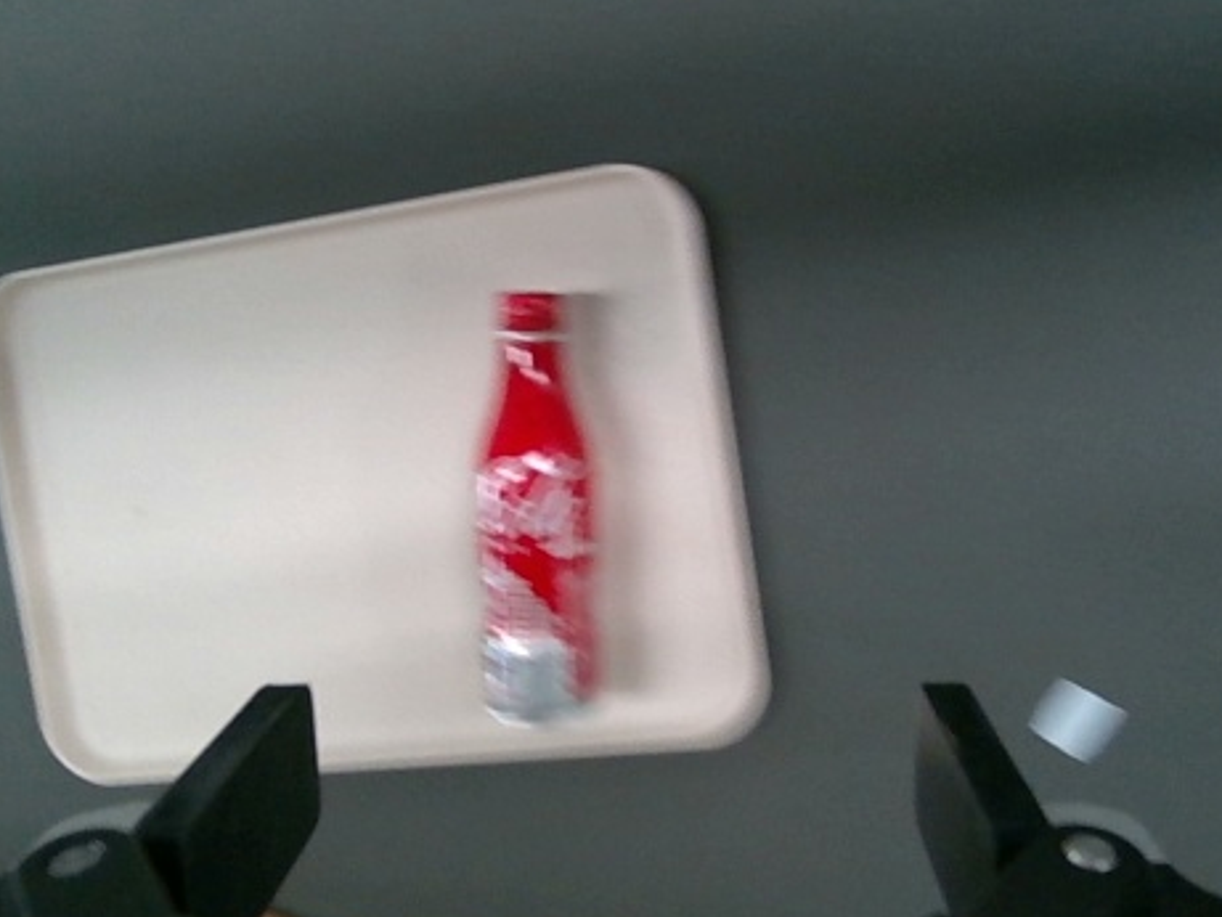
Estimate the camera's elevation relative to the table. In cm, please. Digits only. 47
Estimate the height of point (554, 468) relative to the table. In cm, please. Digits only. 2
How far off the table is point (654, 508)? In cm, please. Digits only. 0
